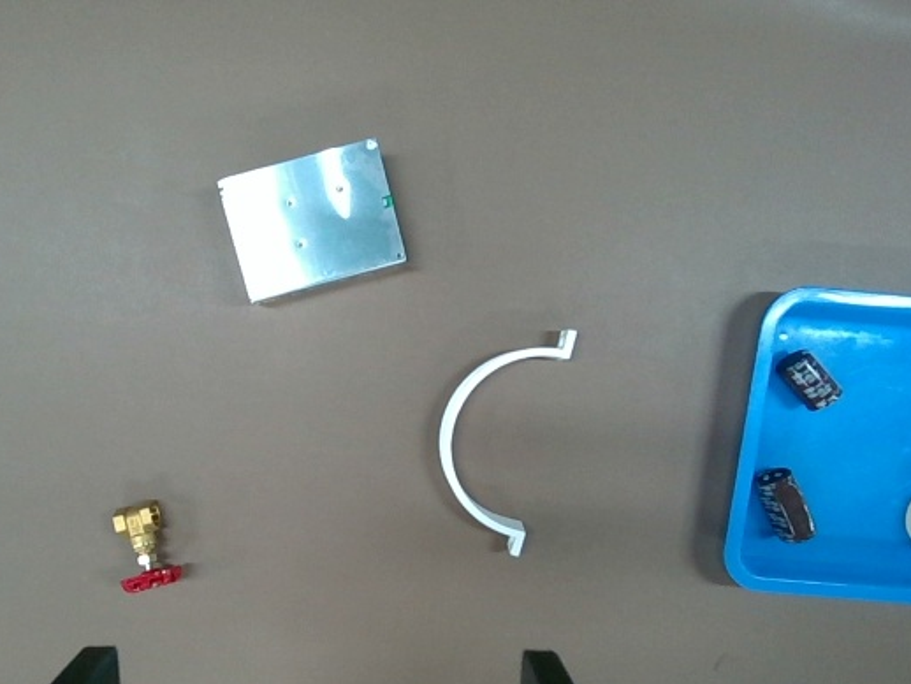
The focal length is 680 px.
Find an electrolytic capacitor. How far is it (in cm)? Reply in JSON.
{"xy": [781, 496], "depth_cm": 57.7}
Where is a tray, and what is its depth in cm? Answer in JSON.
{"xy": [852, 452], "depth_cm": 60.5}
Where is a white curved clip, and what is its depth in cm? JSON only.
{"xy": [510, 528], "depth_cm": 58.7}
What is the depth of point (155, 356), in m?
0.590
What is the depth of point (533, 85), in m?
0.564
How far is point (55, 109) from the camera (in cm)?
56.3
